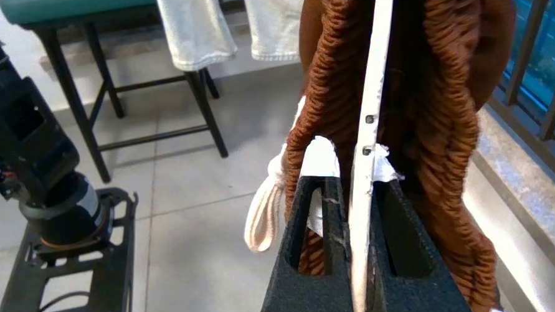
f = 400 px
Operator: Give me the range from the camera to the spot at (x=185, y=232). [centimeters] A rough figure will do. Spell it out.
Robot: One hundred eighteen centimetres
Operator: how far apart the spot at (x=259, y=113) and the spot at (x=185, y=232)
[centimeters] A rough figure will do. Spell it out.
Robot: Fifty-eight centimetres
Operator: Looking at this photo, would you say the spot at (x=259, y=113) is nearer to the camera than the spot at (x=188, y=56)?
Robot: No
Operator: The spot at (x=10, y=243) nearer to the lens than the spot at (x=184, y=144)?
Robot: Yes
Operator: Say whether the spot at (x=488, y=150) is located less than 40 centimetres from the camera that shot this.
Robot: No
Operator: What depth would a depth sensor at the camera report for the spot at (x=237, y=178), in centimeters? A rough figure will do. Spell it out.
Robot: One hundred thirty-two centimetres
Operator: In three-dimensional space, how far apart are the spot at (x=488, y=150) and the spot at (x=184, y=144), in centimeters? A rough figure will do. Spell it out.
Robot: One hundred two centimetres
